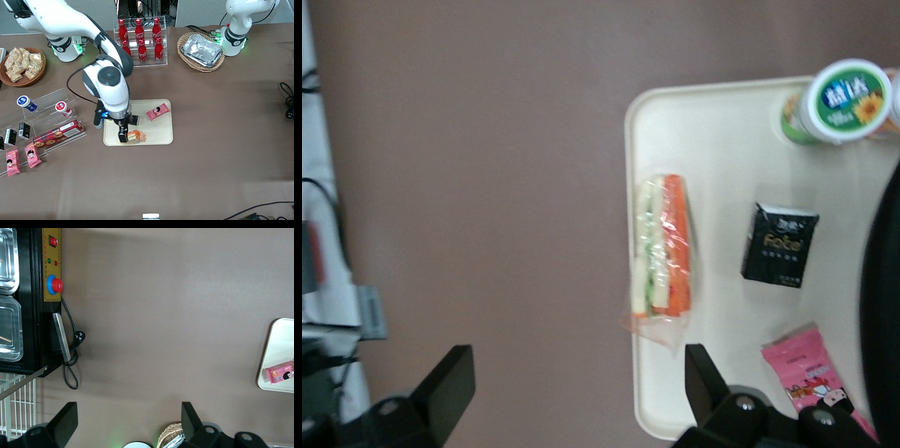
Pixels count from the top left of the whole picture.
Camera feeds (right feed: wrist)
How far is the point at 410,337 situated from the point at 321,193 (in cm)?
21.8

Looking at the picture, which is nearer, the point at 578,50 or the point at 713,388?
the point at 713,388

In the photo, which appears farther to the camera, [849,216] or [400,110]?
[400,110]

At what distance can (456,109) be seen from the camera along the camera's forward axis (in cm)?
40.2

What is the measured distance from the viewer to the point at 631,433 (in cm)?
42.4

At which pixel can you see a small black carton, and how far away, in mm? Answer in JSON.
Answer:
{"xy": [780, 245], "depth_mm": 329}

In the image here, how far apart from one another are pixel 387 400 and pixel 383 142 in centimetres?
41.7

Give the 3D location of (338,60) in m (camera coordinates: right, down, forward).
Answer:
(-0.315, -0.195, 0.423)

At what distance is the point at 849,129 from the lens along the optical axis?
0.26 m

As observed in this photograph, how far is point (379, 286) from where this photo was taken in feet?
1.52

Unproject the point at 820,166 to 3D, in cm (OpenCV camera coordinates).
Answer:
(20.3, -5.6, 33.7)

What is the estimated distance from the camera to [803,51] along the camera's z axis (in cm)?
32.6

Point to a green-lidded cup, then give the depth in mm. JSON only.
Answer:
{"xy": [835, 100], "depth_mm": 254}

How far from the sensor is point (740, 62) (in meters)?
0.34

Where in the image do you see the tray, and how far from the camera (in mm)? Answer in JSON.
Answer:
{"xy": [722, 120], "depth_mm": 348}

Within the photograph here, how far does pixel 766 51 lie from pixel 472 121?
1.017 ft

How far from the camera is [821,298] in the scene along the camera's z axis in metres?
0.35

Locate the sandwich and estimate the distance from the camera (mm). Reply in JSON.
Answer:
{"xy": [662, 252], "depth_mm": 366}

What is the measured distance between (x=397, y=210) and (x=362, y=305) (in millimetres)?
148

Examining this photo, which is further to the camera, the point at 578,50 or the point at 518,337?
the point at 518,337

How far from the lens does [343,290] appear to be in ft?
1.57
